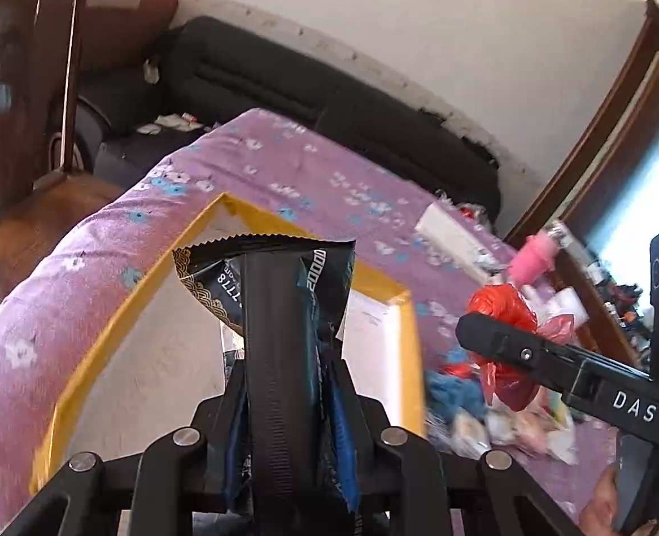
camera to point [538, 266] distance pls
It's roughly 716 mm from the lens.
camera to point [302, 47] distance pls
It's roughly 1510 mm from the lens.
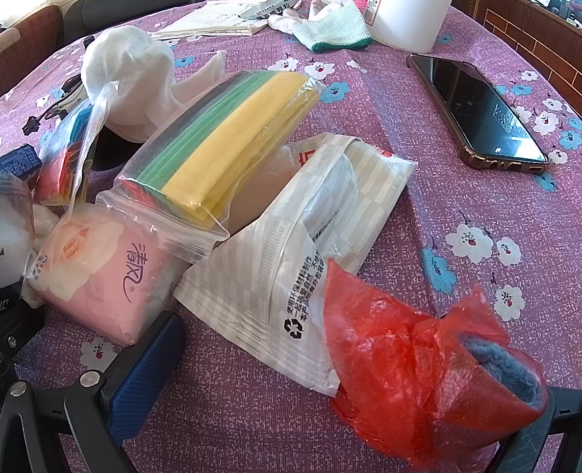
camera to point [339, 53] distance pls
It's roughly 238 mm from the lens.
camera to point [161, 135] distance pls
It's roughly 112 mm from the lens.
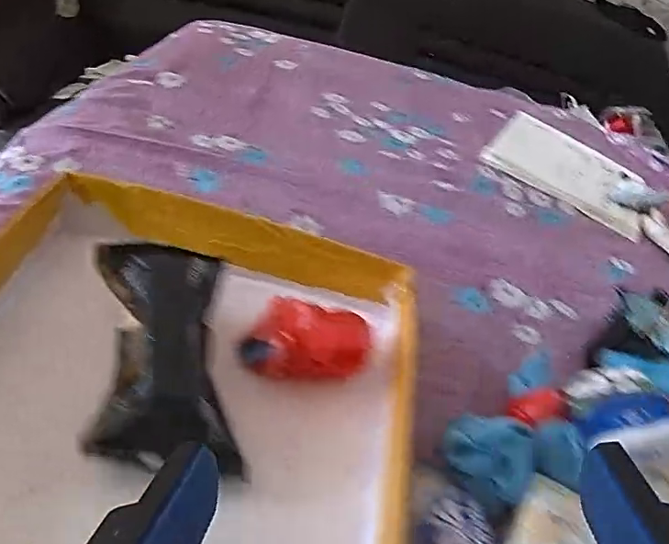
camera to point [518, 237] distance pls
It's roughly 472 mm from the lens.
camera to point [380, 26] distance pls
It's roughly 1437 mm from the lens.
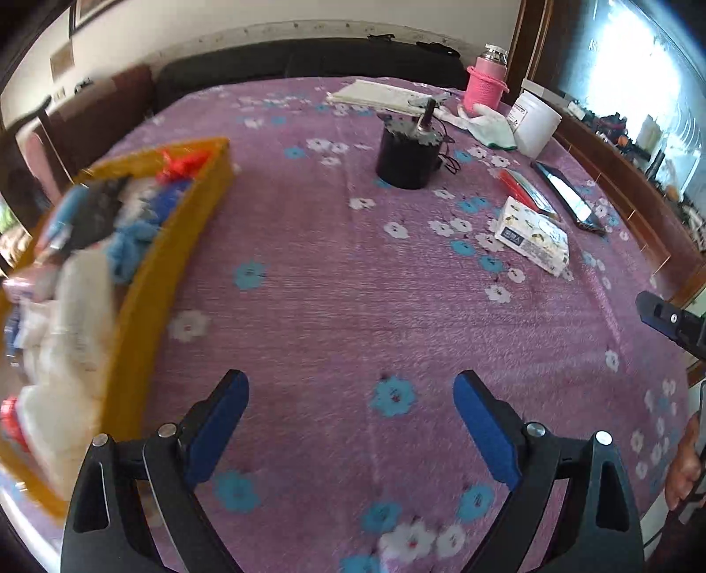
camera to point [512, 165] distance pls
It's roughly 299 mm from the lens.
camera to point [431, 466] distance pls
It's roughly 112 mm from the lens.
